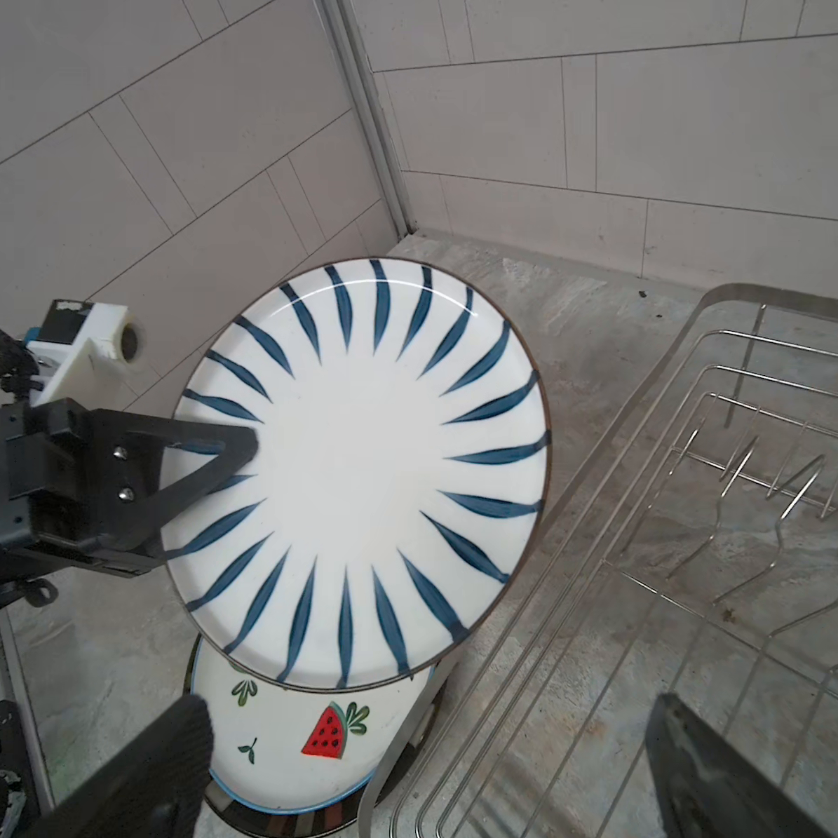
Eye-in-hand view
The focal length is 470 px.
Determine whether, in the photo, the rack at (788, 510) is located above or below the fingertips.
Above.
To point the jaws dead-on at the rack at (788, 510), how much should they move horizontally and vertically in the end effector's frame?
27.4cm right; 10.1cm down.
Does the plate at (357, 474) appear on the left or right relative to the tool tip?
Left.
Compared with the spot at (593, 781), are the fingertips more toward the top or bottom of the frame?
Top.
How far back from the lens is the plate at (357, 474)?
23.7cm.
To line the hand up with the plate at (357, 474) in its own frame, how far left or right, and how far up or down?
2.7cm left; 2.8cm down.
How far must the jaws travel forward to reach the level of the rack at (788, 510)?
22.3cm.
